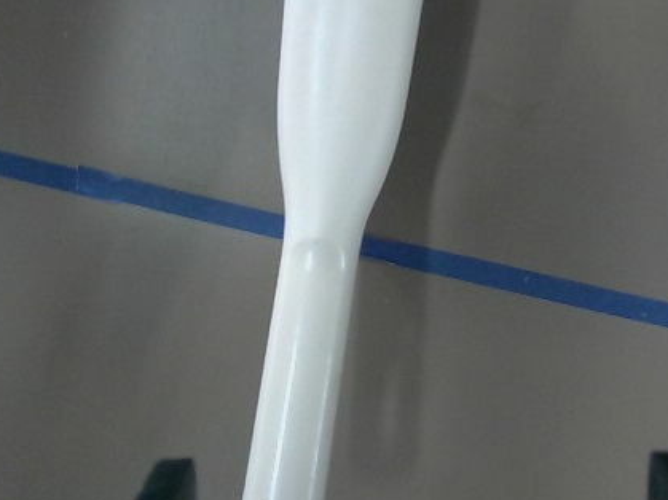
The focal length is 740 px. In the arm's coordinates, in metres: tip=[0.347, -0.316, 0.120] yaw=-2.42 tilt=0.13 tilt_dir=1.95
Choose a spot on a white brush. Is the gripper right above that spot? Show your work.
White brush: at (345, 61)
Spot straight below the gripper: (410, 285)
Error right in the picture ≈ -0.020 m
Error up in the picture ≈ 0.087 m
Picture right, in the arm's axes = (cos(yaw), sin(yaw)) = (cos(-2.42), sin(-2.42)) = (-0.751, -0.661)
Picture up, in the arm's axes = (-sin(yaw), cos(yaw)) = (0.661, -0.751)
Move = error right × picture right + error up × picture up = -0.020 × (-0.751, -0.661) + 0.087 × (0.661, -0.751) = (0.073, -0.052) m
Target = tip + move = (0.347, -0.316) + (0.073, -0.052) = (0.420, -0.368) m
Length of the move = √(0.073² + (-0.052)²) = 0.090 m
Lined up (within 0.02 m)? 0.090 ≥ 0.02, so no
